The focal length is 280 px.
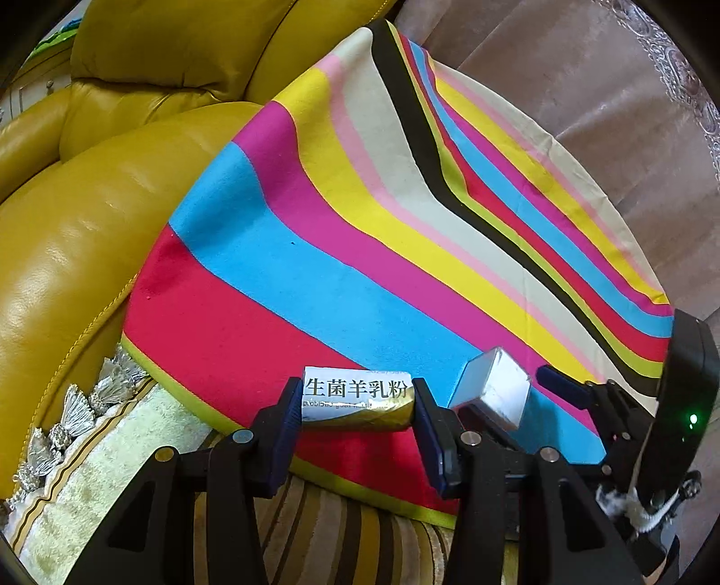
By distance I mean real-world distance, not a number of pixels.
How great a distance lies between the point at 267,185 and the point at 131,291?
0.418 feet

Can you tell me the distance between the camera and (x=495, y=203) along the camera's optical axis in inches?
15.21

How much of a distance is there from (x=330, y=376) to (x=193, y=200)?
148 mm

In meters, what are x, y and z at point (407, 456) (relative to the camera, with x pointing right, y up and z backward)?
(0.030, -0.085, -0.144)

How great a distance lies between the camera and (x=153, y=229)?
0.494 feet

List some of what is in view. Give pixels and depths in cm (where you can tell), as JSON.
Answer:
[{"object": "striped cushion", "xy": [360, 225], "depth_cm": 23.8}, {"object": "gold-and-white sachet", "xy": [356, 398], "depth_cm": 10.5}, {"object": "striped tasselled fabric", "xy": [315, 531], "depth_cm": 9.4}, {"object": "yellow leather sofa", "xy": [90, 203]}]

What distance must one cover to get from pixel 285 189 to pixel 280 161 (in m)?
0.025

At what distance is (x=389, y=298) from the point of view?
209mm

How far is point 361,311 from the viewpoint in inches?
7.65

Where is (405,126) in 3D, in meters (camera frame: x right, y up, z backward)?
(0.055, 0.201, -0.252)

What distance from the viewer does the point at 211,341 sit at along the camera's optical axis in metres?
0.146

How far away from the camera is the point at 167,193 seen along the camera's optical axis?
0.159 m

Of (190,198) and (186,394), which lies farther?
(190,198)

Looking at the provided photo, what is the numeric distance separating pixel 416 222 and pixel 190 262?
214 mm

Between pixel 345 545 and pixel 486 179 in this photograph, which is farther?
pixel 486 179

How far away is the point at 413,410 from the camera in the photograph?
105 millimetres

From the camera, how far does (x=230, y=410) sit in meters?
0.131
